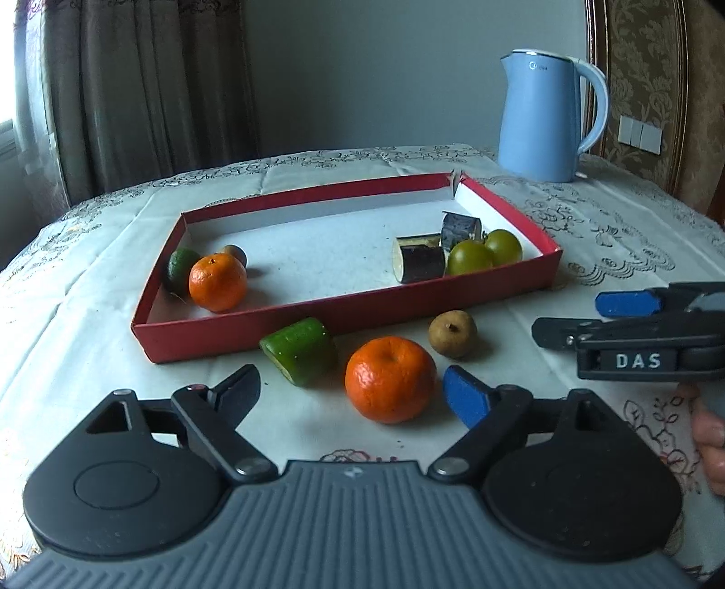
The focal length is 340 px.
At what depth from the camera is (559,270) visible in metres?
0.265

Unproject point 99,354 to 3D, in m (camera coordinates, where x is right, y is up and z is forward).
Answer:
(-0.190, -0.050, 0.195)

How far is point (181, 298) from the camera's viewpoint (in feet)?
0.792

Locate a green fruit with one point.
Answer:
(178, 270)

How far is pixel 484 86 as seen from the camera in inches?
37.41

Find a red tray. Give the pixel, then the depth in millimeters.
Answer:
(254,333), 191 millimeters

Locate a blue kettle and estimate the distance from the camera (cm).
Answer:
[551, 116], 43.0 cm

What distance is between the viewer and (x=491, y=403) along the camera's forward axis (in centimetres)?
9.6

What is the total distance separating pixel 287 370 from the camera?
6.44 inches

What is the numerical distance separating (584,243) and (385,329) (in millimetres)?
260

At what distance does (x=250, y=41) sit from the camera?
101.1 cm

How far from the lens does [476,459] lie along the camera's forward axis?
6.2cm

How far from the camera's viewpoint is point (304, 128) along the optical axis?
118.0 centimetres

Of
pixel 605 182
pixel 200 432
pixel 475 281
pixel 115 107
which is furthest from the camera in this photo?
pixel 115 107

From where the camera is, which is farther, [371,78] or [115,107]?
[371,78]

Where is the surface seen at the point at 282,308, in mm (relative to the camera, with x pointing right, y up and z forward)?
(-40, -12, 183)

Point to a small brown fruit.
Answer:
[236, 254]

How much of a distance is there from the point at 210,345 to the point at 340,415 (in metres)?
0.089

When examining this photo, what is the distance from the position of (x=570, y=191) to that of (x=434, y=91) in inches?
30.49

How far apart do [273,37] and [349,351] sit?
1.299 meters

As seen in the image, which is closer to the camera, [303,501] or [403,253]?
[303,501]
